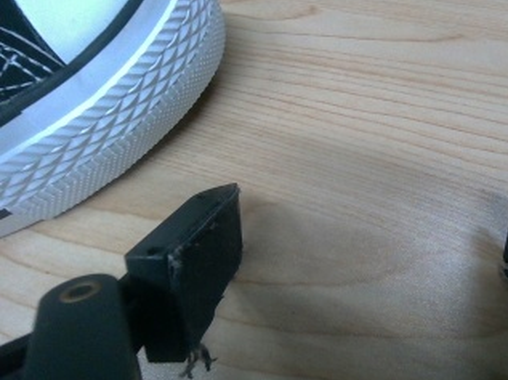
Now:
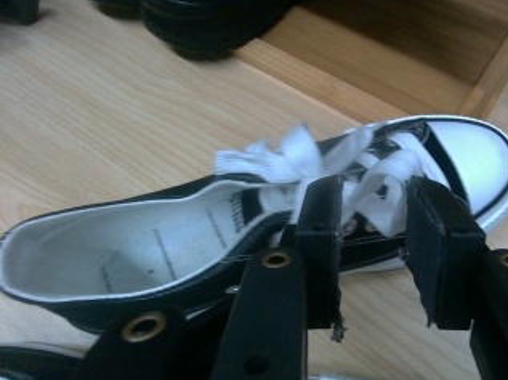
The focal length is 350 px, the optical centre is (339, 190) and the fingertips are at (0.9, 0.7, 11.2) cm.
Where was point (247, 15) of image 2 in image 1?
out of view
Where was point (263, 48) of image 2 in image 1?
out of view
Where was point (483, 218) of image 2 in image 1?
[102, 68]
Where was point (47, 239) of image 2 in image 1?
out of view
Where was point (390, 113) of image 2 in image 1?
out of view
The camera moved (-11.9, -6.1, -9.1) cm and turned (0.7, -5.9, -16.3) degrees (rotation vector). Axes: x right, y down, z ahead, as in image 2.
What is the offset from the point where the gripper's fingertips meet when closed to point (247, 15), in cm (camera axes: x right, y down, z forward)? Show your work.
Same point in image 1: out of view, so can't triangulate
Depth by eye ≈ 26.6 cm
Right of the camera = (x - centre x) × depth / focal length = (247 - 339) × 26.6 / 350 = -7.0 cm
Down from the camera = (y - centre y) × depth / focal length = (15 - 190) × 26.6 / 350 = -13.3 cm
Offset = (right, down, depth) - fingertips = (-7.0, -13.3, 26.6) - (0.9, 0.7, 11.2) = (-7.9, -14.0, 15.4) cm
Between the fingers? no
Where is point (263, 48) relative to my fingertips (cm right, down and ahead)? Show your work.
Same point in image 1: out of view, so can't triangulate
Depth by eye ≈ 28.5 cm
Right of the camera = (x - centre x) × depth / focal length = (263 - 339) × 28.5 / 350 = -6.2 cm
Down from the camera = (y - centre y) × depth / focal length = (48 - 190) × 28.5 / 350 = -11.6 cm
Offset = (right, down, depth) - fingertips = (-6.2, -11.6, 28.5) - (0.9, 0.7, 11.2) = (-7.1, -12.3, 17.3) cm
Between the fingers? no
